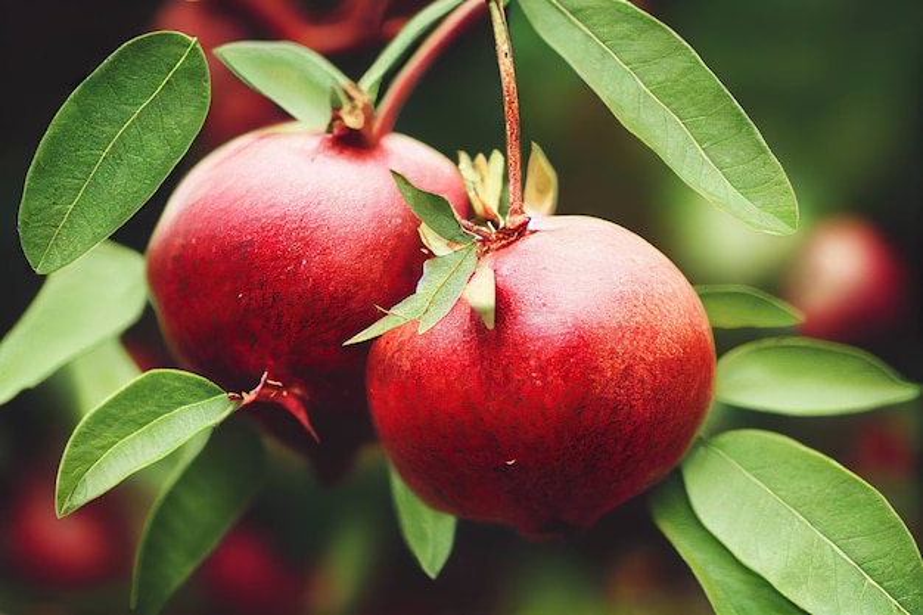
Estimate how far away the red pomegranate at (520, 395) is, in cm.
68.5
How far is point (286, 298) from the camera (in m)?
0.709
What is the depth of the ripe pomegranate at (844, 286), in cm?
97.1
